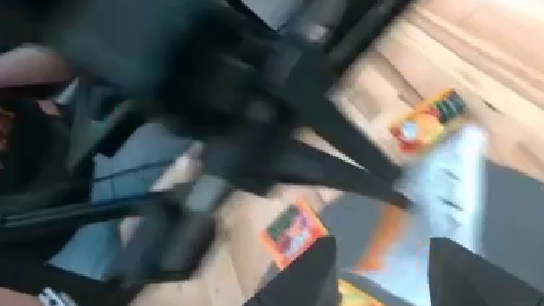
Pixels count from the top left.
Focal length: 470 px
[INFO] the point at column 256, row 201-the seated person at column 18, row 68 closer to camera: the point at column 256, row 201
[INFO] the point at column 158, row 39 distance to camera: 17.4 cm
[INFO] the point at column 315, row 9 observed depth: 22.6 cm
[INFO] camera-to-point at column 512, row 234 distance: 32.8 cm
